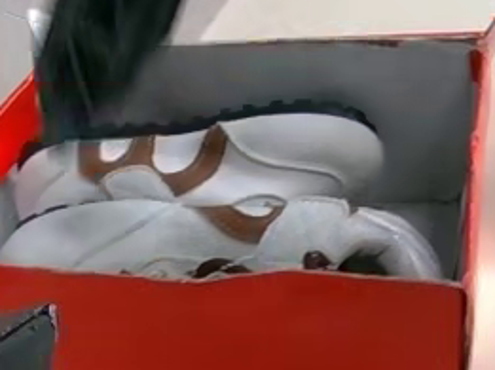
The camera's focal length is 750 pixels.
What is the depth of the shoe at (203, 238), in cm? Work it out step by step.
Physical size ≈ 15.1 cm
Edge pixels: (10, 238), (421, 238)
Size in the image = 421 - 10 = 411 px
Depth = focal length × physical size / size in the image = 750 × 15.1 / 411 = 27.6 cm
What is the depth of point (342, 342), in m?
0.219
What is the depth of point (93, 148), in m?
0.306
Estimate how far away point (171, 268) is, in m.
0.261
